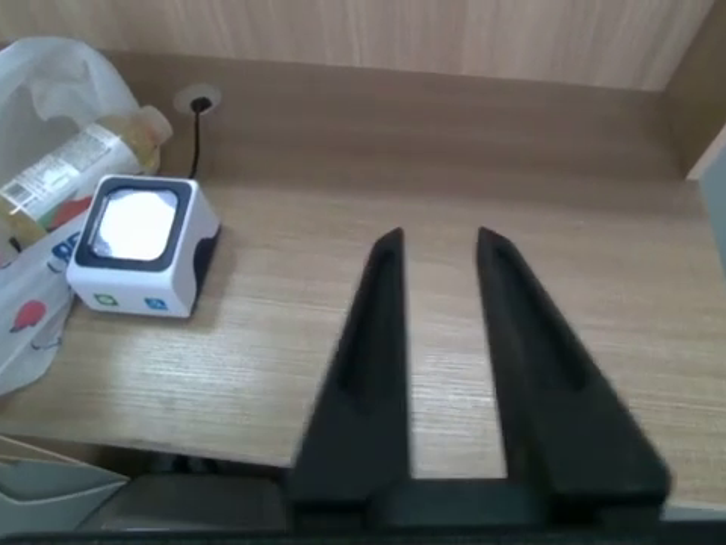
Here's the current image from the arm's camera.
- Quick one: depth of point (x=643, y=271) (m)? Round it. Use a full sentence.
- The camera sees point (x=643, y=271) at a depth of 0.38 meters.
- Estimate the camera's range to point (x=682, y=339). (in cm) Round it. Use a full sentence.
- The range from the camera to point (x=682, y=339) is 35 centimeters.
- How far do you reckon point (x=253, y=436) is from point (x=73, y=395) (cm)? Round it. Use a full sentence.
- In the real scene, point (x=253, y=436) and point (x=73, y=395) are separated by 13 centimeters, point to point.
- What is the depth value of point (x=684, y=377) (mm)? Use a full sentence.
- The distance from the camera to point (x=684, y=377) is 340 millimeters.
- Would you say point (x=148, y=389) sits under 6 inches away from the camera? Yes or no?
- No
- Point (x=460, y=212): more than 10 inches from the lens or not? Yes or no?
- Yes
